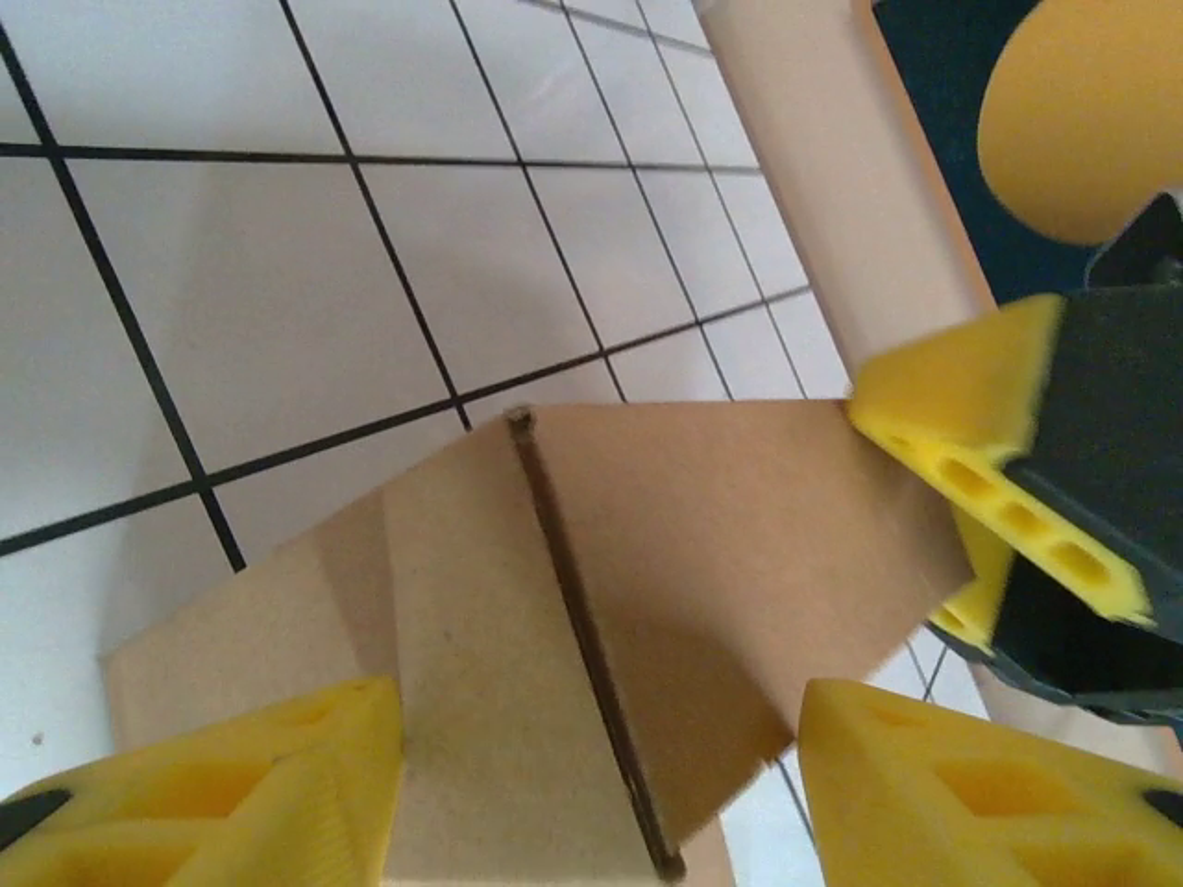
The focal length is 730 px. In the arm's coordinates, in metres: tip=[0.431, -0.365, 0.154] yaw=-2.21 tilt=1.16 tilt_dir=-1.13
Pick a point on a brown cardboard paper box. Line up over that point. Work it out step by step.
Brown cardboard paper box: at (601, 595)
Where the gripper would land: (598, 713)
Offset right in the picture ≈ -0.012 m
Offset up in the picture ≈ 0.010 m
Picture right, in the arm's axes = (cos(yaw), sin(yaw)) = (cos(-2.21), sin(-2.21)) = (-0.597, -0.803)
Picture up, in the arm's axes = (-sin(yaw), cos(yaw)) = (0.803, -0.597)
Move = offset right × picture right + offset up × picture up = -0.012 × (-0.597, -0.803) + 0.010 × (0.803, -0.597) = (0.015, 0.004) m
Target = tip + move = (0.431, -0.365) + (0.015, 0.004) = (0.446, -0.361) m
Distance to move = √(0.015² + 0.004²) = 0.016 m
Lined up before the move (within 0.02 m)? 0.016 < 0.02, so yes
